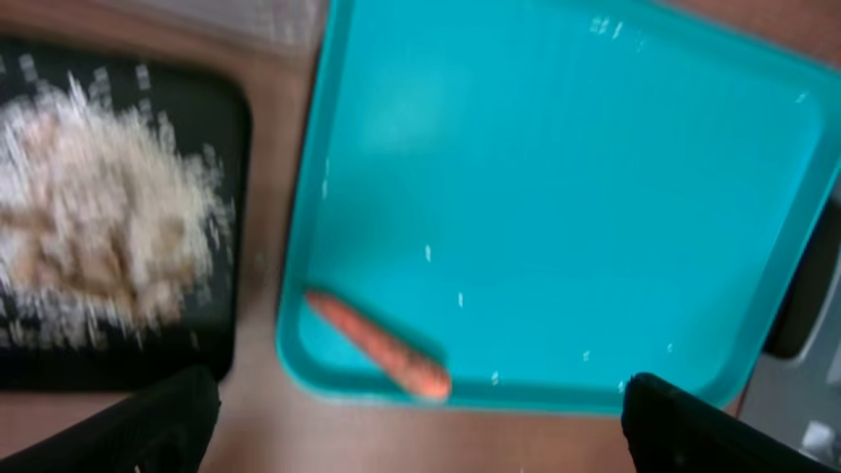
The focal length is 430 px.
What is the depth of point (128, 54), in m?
0.23
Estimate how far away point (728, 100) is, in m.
0.32
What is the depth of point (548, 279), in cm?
32.5
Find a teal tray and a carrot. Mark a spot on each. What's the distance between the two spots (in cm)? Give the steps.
Teal tray: at (570, 162), depth ≈ 30.4 cm
Carrot: at (422, 376), depth ≈ 29.4 cm
Gap in the image plane ≈ 18.3 cm
Depth gap = 30.4 − 29.4 = 1.0 cm
Distance = √(gap in the image plane² + depth gap²) = √(18.3² + 1.0²) = 18.3 cm
